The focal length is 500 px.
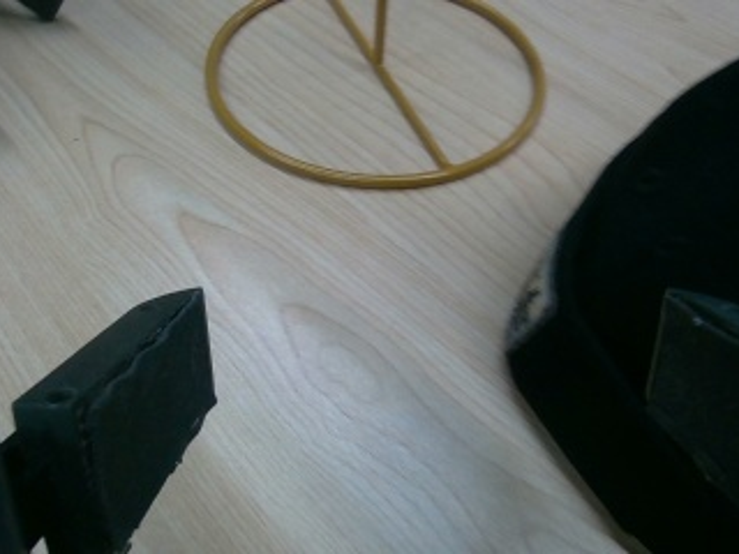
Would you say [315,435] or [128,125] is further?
[128,125]

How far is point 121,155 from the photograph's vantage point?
204mm

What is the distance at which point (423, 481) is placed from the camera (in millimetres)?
139

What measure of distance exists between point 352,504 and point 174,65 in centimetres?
20.8

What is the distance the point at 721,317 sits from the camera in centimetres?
7.5

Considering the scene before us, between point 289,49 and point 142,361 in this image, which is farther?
point 289,49

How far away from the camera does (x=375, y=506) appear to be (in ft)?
0.443

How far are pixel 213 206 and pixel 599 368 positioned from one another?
0.143 metres

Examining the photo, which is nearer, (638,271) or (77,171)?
(638,271)

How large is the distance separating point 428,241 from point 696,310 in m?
0.112

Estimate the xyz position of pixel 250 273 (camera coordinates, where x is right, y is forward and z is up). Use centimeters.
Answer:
(-4.1, 17.5, 0.1)

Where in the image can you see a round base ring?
[384, 176]

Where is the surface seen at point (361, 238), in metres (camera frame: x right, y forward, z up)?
(-0.003, 0.185, 0.014)

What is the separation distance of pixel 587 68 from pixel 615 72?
0.014 m

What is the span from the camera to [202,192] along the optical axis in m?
0.194

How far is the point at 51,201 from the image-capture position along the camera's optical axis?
7.45 inches

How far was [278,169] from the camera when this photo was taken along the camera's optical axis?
0.202 metres

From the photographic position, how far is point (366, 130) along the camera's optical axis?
0.710ft

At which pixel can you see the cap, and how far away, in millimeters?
(733,195), 120 millimeters
